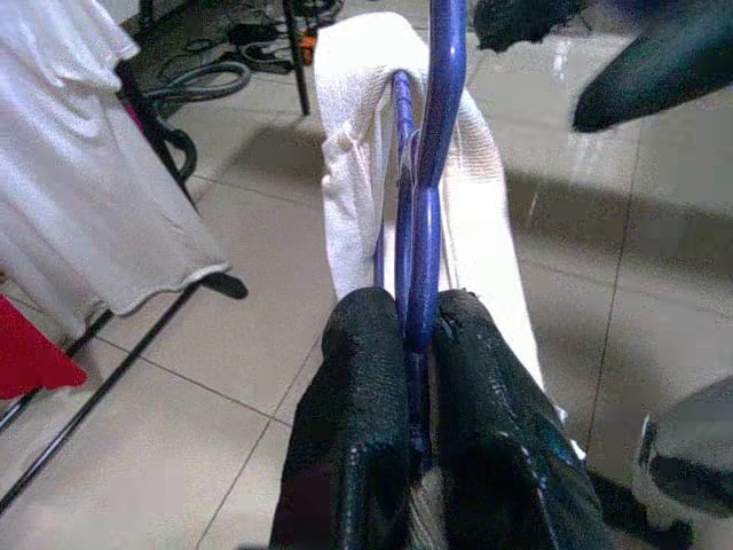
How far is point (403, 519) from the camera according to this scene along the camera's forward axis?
2.45 inches

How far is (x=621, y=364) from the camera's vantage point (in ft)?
2.970

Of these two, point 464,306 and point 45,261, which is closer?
point 464,306

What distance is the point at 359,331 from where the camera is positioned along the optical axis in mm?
74

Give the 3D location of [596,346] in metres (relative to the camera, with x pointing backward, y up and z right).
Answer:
(-0.935, -0.147, 0.455)

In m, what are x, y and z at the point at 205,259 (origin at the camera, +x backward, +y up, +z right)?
(-1.025, 0.031, -0.364)

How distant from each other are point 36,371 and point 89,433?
17.8 centimetres

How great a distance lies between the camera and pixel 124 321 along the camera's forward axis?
1.051 meters

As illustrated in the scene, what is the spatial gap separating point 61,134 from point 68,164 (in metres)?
0.053

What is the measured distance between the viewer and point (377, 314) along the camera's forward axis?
0.079m

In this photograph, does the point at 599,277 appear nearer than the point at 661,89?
No

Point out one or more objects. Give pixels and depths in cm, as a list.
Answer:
- blue bar (427, 195): 7.9 cm

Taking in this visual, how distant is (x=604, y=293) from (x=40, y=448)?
1.189 meters

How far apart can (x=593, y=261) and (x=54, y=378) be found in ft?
3.689

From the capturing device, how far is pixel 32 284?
2.810ft

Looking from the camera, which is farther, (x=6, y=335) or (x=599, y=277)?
(x=599, y=277)

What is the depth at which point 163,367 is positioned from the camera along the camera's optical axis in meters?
0.969

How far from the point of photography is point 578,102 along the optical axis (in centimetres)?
12.7
